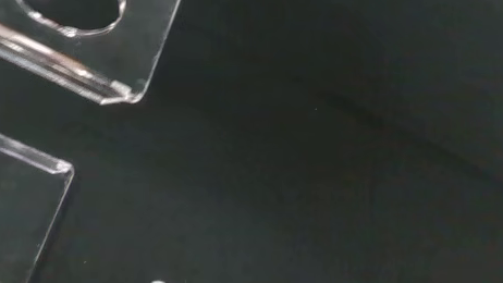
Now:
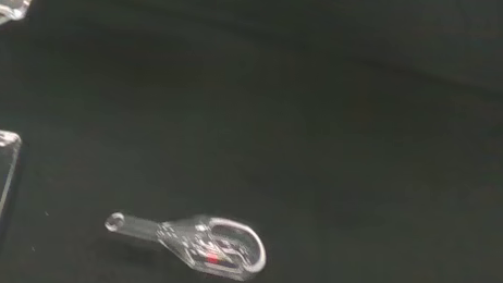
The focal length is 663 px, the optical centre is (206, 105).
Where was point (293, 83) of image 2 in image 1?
[357, 159]
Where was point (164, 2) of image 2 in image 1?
[242, 42]
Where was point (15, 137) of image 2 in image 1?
[69, 168]
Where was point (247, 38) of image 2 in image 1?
[318, 99]
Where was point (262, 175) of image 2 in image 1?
[311, 261]
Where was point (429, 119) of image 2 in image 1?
[487, 227]
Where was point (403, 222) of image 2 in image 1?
out of view
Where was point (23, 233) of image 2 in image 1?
[57, 282]
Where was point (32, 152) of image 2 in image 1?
[81, 189]
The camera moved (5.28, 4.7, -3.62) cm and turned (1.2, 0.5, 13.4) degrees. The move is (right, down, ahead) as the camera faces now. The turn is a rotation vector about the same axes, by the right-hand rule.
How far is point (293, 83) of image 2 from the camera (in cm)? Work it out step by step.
In image 1: (357, 159)
Lens distortion: small
Corrected for the turn = (357, 159) rotated by (-1.2, -0.5, -13.4) degrees = (361, 137)
Shift in x = 361 - 293 = 68 px
Pixels from centre = 361 - 206 = 155 px
Depth = (focal length × move right - pixels from centre × move ahead) / shift = (663 × 5.28 - 155 × (-3.62)) / 68 = (3500.64 - (-561.1)) / 68 = 4061.74 / 68 = 59.7 cm
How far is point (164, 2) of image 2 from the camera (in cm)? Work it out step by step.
In image 1: (242, 42)
Lens distortion: small
Corrected for the turn = (242, 42) rotated by (-1.2, -0.5, -13.4) degrees = (222, 50)
Shift in x = 222 - 164 = 58 px
Pixels from centre = 222 - 206 = 16 px
Depth = (focal length × move right - pixels from centre × move ahead) / shift = (663 × 5.28 - 16 × (-3.62)) / 58 = (3500.64 - (-57.92)) / 58 = 3558.56 / 58 = 61.4 cm
